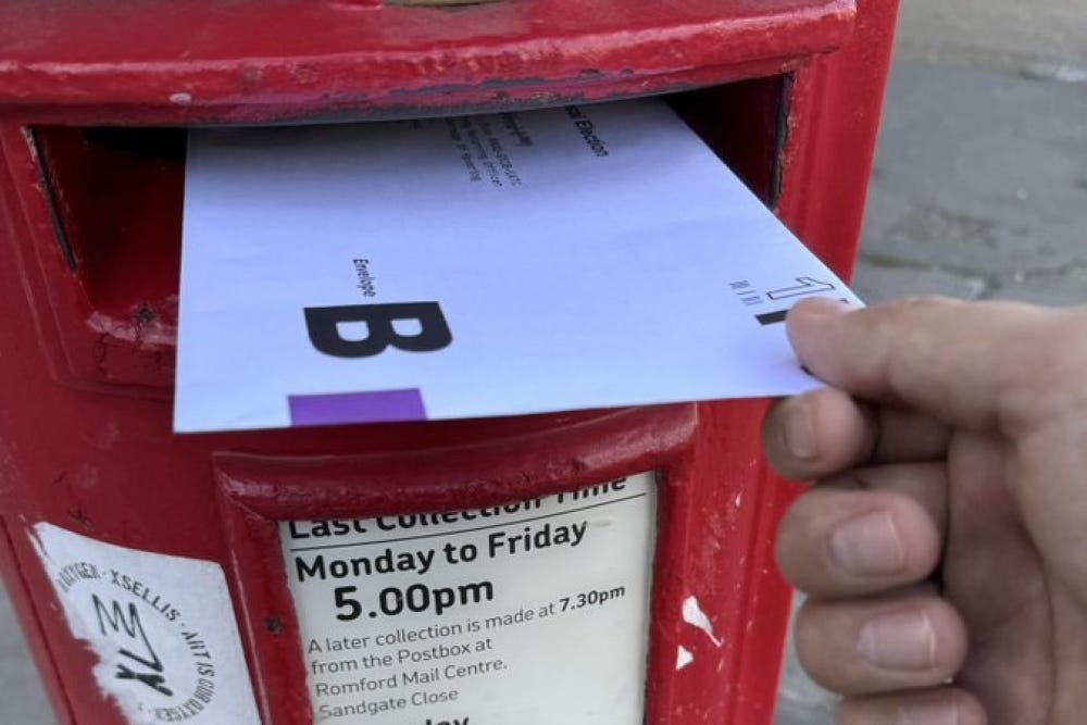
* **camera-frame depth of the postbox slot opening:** 56.5 centimetres
